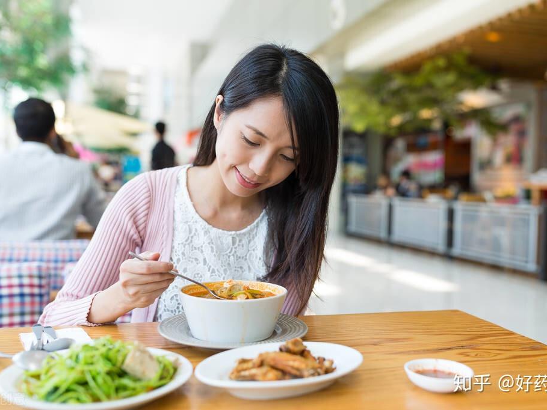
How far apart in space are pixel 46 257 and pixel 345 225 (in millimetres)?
9888

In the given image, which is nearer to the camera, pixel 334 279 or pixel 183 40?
pixel 334 279

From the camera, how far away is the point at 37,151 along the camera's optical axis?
113 inches

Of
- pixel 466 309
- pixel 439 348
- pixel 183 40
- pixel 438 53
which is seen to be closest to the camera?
pixel 439 348

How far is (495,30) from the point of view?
784 centimetres

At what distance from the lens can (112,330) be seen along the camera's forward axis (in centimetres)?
111

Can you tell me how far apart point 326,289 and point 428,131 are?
32.5ft

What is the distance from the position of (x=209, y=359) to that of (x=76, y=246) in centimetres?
169

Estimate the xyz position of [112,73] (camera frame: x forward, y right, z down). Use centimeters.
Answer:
(3427, -1014, -826)

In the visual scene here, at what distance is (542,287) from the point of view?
590cm

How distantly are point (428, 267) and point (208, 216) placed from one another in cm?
607

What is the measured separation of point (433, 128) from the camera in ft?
44.4

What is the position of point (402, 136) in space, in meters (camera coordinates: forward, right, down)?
(14.54, 3.46, -1.84)

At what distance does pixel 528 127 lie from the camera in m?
12.2

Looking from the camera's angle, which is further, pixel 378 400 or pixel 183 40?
pixel 183 40

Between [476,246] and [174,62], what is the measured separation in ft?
77.2

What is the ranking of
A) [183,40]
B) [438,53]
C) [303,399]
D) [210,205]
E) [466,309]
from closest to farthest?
[303,399]
[210,205]
[466,309]
[438,53]
[183,40]

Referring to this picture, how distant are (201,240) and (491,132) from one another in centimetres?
981

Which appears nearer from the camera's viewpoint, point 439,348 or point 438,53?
point 439,348

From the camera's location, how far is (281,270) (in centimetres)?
147

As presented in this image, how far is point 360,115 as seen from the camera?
35.2 feet

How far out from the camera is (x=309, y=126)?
127cm

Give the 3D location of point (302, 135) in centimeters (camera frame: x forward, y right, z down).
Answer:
(127, 7, -16)
